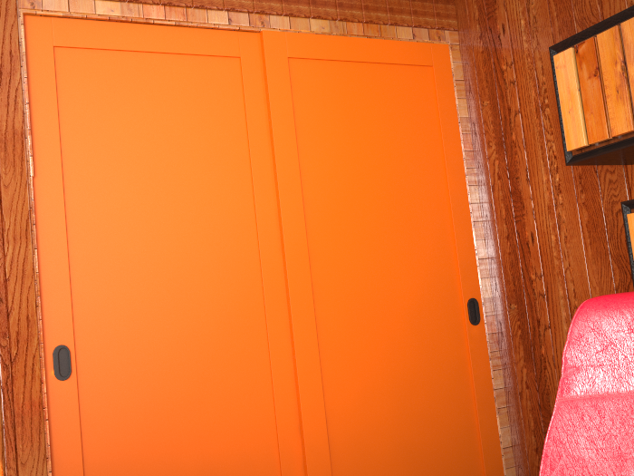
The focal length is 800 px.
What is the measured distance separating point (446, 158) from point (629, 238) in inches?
45.6

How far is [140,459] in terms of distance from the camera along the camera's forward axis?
8.82 ft

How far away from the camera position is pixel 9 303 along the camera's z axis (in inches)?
99.5

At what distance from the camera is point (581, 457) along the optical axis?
1216mm

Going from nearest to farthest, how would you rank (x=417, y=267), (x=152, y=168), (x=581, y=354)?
(x=581, y=354) → (x=152, y=168) → (x=417, y=267)

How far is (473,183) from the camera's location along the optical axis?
3.38 meters

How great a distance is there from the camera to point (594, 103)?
7.71 ft

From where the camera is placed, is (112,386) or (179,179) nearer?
(112,386)

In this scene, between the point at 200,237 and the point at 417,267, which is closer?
the point at 200,237

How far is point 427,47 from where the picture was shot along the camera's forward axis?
11.1 feet

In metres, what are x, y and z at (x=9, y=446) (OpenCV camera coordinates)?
(-0.92, 0.62, 2.48)

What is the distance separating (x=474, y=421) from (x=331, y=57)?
156cm

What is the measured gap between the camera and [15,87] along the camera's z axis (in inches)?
103

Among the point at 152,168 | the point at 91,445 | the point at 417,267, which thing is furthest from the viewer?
the point at 417,267

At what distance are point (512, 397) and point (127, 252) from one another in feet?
5.38

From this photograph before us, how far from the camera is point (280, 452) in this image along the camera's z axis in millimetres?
2884

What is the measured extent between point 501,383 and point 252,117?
148 cm

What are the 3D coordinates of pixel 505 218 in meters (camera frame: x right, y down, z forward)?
(0.77, -0.08, 3.23)

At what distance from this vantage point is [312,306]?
9.78 feet

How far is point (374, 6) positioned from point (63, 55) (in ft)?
4.10

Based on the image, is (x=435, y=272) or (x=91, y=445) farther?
(x=435, y=272)

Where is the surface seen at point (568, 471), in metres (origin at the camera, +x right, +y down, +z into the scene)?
(0.38, 0.36, 1.22)

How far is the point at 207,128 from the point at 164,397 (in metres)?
0.96
